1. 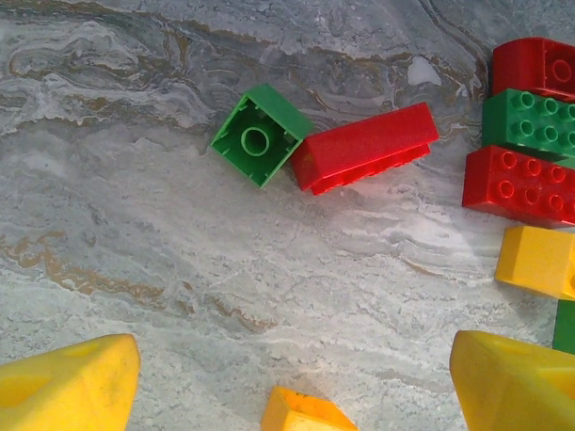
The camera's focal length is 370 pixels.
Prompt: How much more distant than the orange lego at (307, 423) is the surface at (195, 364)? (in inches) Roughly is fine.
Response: about 1 inch

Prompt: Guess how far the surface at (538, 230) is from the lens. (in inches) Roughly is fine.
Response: about 8 inches

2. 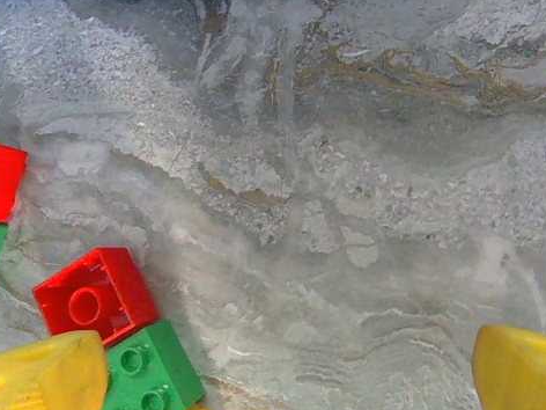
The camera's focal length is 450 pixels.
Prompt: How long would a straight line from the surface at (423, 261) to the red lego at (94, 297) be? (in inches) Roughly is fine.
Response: about 5 inches

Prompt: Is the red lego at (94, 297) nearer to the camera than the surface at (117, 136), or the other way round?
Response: the red lego at (94, 297)

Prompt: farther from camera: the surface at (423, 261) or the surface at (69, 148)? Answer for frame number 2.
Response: the surface at (69, 148)

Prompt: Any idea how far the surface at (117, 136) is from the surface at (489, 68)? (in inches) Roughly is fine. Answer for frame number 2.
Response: about 6 inches

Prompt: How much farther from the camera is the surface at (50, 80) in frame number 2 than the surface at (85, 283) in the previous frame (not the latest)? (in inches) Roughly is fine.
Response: 2 inches

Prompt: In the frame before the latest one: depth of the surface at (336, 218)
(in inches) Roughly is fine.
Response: about 7 inches

